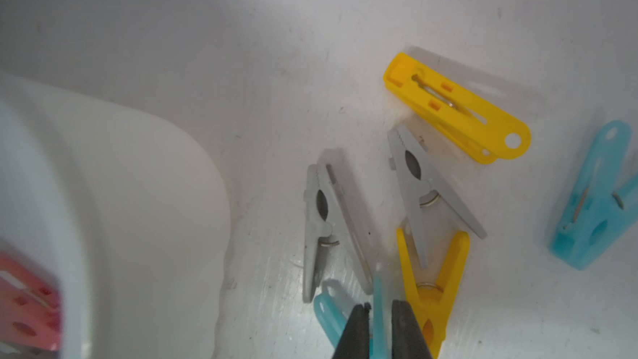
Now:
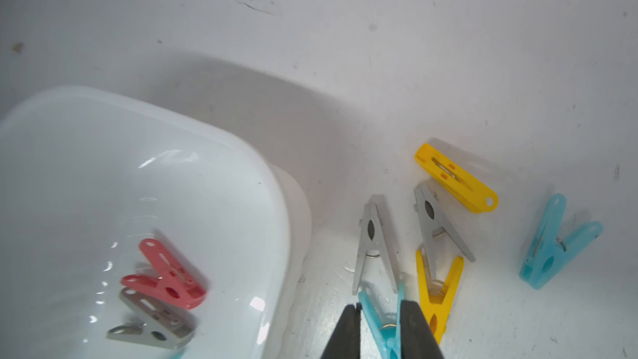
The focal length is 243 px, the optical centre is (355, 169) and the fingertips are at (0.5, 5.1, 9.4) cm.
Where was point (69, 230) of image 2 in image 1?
out of view
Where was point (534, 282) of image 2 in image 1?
[576, 259]
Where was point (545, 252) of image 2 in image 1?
[596, 214]
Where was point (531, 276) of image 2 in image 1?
[571, 251]
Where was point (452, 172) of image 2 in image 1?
[447, 96]
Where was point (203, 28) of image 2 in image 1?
out of view
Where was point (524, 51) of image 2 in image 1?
out of view
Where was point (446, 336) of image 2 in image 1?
[447, 342]
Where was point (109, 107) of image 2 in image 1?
out of view
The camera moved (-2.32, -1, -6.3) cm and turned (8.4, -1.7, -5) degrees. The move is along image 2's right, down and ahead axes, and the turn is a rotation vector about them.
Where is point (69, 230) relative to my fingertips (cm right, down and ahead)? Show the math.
Same point in image 1: out of view, so can't triangulate
Depth by eye ≈ 16.4 cm
Right of the camera ≈ -19.4 cm
Down from the camera ≈ 3.8 cm
From the fingertips = (right, down, depth) - fingertips = (-19.4, 3.8, 16.4) - (0.5, 5.1, 9.4) = (-19.9, -1.3, 7.0) cm
If I closed now, would that point be between the fingertips? no
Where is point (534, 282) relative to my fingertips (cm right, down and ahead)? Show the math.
Same point in image 1: (576, 259)
Lens distortion: small
Corrected for the turn = (576, 259) rotated by (-8.4, 1.7, 5) degrees = (596, 328)
Disparity in x = 596 - 534 = 62 px
Pixels from centre = 596 - 355 = 241 px
Depth = (focal length · move right - pixels from centre · move ahead) / disparity = (243 · (-2.32) - 241 · (-6.3)) / 62 = (-563.76 - (-1518.3)) / 62 = 954.54 / 62 = 15.4 cm
Right of the camera ≈ 11.3 cm
Down from the camera ≈ 6.7 cm
From the fingertips = (right, down, depth) - fingertips = (11.3, 6.7, 15.4) - (0.5, 5.1, 9.4) = (10.8, 1.6, 6.0) cm
If I closed now, would that point be between the fingertips? no
